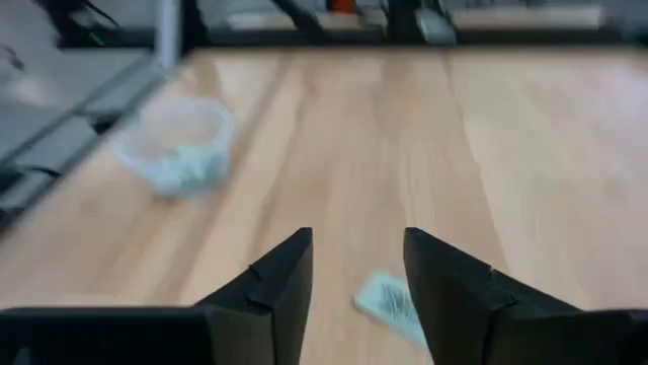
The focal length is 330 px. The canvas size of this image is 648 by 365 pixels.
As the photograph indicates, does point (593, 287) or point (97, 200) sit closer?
point (593, 287)

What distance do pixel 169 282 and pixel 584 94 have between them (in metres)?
0.54

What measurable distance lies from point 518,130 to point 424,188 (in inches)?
6.27

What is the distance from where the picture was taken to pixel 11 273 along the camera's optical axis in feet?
0.85

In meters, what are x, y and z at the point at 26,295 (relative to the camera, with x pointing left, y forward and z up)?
(0.226, 0.244, -0.084)

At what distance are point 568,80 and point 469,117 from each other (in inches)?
7.61

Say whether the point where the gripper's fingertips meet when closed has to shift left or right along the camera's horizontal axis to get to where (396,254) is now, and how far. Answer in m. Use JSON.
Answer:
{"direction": "right", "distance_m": 0.044}

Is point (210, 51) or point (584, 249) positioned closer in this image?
point (584, 249)

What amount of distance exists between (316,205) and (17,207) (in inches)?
11.03

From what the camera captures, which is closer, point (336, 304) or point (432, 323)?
point (432, 323)

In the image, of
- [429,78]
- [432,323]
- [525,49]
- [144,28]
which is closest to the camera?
[432,323]

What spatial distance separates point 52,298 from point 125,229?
7.0 centimetres

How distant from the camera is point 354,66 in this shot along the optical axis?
53.1cm

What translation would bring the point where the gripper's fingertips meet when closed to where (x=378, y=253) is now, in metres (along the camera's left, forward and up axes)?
(-0.030, 0.151, -0.037)

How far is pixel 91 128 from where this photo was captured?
1.373 ft

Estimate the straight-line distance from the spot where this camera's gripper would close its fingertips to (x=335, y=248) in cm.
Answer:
16.0

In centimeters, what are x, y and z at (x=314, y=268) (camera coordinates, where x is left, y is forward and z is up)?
(1.0, 25.2, -6.5)

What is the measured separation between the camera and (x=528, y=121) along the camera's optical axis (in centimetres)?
39.1

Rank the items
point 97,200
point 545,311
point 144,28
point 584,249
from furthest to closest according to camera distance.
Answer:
point 144,28 > point 97,200 > point 584,249 > point 545,311

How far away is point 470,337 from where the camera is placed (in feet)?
0.22

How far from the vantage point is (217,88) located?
492 mm

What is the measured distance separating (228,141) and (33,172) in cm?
19.8

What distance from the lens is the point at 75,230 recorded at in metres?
0.29

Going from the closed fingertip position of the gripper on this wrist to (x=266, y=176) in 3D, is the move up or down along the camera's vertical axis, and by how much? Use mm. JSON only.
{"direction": "up", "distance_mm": 26}

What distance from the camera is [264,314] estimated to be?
0.181 ft

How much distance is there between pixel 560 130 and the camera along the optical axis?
1.227 feet

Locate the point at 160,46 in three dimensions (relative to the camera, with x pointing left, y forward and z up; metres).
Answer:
(0.272, 0.530, 0.225)
